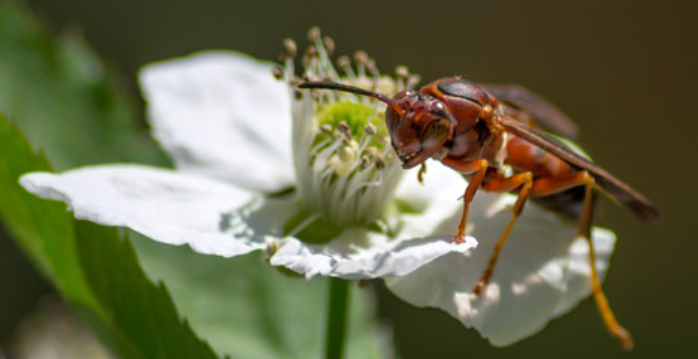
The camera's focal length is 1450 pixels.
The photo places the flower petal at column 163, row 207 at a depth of 3 inches.
